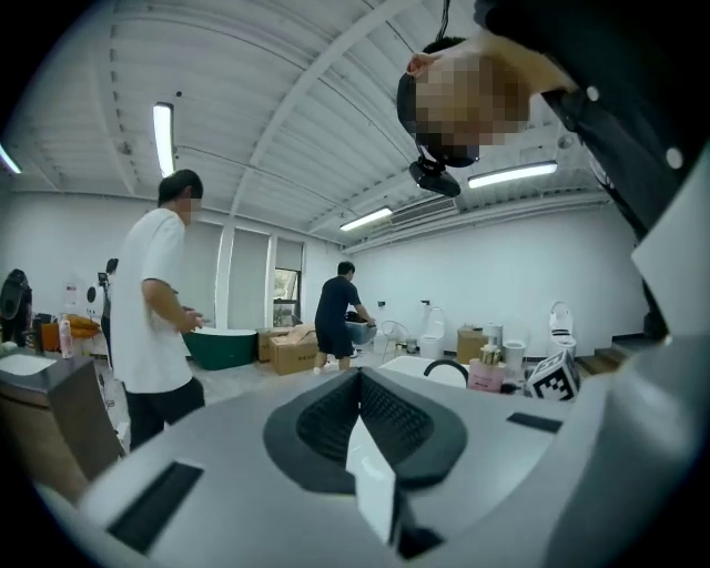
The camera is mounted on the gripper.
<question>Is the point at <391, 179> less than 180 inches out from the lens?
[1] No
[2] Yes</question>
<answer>2</answer>
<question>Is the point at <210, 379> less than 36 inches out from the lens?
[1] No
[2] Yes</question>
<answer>1</answer>
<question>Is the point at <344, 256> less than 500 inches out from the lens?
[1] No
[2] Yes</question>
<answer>2</answer>
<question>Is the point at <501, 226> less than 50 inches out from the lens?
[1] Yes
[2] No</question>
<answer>2</answer>
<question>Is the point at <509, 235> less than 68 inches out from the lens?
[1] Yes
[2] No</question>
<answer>2</answer>
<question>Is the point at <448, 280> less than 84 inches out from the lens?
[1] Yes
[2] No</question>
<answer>2</answer>
